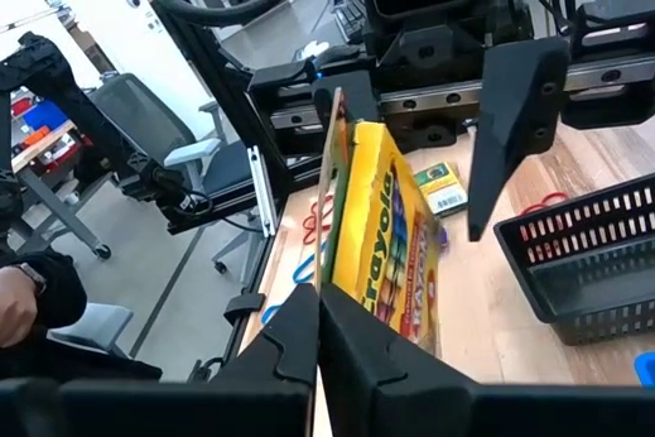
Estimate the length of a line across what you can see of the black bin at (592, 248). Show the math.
True span ≈ 11.2 cm
Edge pixels: (585, 194), (629, 334)
Apparent span = √((629 - 585)² + (334 - 194)²) = 147 px
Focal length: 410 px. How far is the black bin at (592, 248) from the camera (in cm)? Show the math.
Distance from the camera = focal length · true span / apparent span = 410 · 11.2 / 147 = 31.2 cm
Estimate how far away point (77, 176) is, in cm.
366.7
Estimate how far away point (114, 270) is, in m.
3.070
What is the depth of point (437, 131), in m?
0.209
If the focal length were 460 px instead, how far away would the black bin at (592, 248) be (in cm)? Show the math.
Distance from the camera = focal length · true span / apparent span = 460 · 11.2 / 147 = 35.0 cm
